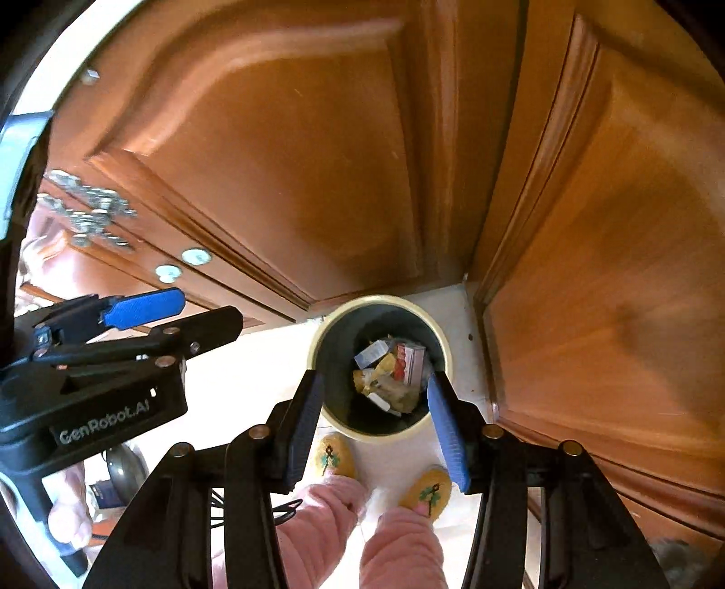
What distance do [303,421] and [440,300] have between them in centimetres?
60.8

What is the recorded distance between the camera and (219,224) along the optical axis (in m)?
0.291

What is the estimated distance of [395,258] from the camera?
493mm

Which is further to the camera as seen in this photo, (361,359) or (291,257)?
(361,359)

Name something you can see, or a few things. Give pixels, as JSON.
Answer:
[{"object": "trash", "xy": [390, 372]}]

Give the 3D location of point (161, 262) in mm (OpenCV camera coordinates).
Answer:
(-298, -69, 308)

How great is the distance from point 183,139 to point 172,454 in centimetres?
23.4

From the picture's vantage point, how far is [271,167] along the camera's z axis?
0.232 metres

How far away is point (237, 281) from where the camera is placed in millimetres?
434

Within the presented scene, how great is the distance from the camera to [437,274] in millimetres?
593

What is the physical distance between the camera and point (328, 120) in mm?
194

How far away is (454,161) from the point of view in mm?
268

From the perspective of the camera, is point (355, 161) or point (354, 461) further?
point (354, 461)

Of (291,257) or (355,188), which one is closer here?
(355,188)

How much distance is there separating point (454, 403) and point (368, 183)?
0.268m

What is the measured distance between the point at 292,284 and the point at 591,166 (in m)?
0.492

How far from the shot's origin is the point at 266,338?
0.757 metres

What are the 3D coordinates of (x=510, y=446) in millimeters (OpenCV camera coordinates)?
(38, 37, 63)
